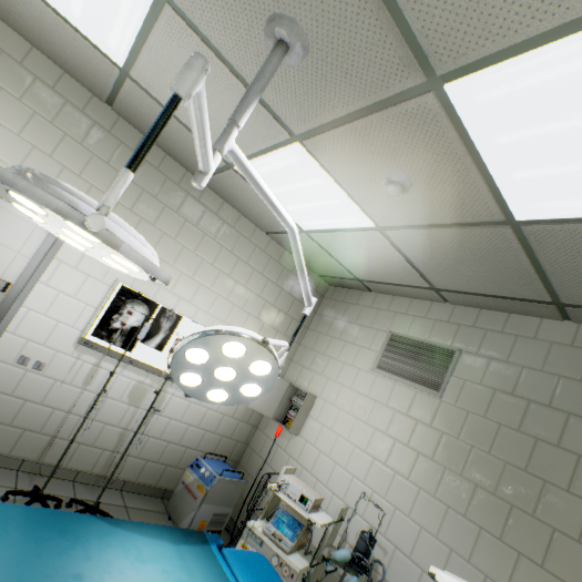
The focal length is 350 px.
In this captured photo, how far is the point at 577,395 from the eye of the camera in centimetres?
255

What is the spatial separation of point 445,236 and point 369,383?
1.86 m

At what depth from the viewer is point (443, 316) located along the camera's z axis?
11.8 feet

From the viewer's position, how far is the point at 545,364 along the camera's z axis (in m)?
2.78

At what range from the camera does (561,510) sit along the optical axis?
7.50 feet

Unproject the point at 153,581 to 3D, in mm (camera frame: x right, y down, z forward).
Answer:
(-586, 1237, 1451)

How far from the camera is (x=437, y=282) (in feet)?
10.8

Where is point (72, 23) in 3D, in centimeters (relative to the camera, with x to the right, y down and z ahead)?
(-146, -178, 240)

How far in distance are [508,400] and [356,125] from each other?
2.39 meters

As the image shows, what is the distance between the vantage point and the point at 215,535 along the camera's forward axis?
2041 millimetres

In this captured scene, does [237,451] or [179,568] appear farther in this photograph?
[237,451]

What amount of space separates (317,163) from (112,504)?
367cm

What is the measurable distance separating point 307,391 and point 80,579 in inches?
119

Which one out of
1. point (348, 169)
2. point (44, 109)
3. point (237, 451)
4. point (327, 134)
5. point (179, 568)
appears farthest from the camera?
point (237, 451)

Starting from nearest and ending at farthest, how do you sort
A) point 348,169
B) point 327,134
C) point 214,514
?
point 327,134
point 348,169
point 214,514

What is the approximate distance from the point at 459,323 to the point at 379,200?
1.64 metres

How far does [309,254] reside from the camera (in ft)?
14.1

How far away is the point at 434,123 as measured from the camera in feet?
5.73

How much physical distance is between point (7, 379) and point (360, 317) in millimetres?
3636

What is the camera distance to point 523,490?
8.09 feet

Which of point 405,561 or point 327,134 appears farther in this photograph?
point 405,561

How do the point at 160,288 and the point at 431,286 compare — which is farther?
the point at 160,288

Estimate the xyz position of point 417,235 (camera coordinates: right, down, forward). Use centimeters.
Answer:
(96, -42, 273)
